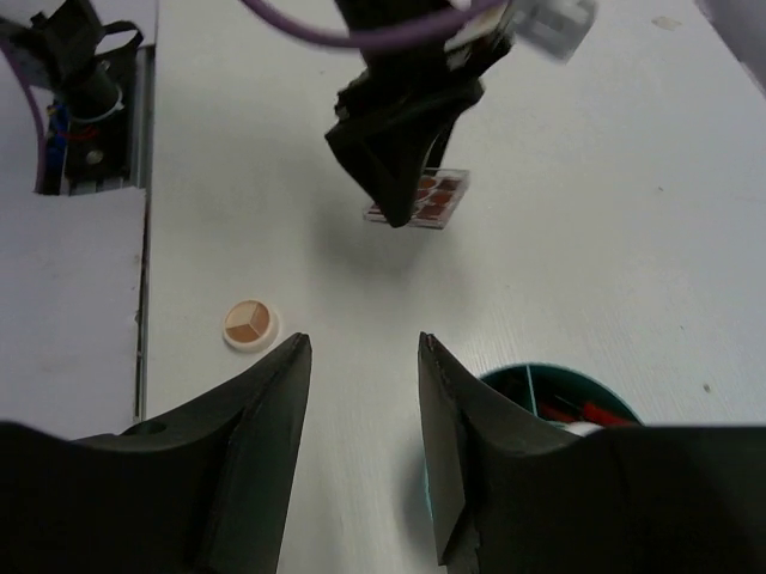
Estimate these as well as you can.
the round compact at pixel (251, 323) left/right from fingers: Left by 11.3 cm
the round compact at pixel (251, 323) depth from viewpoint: 42.2 cm
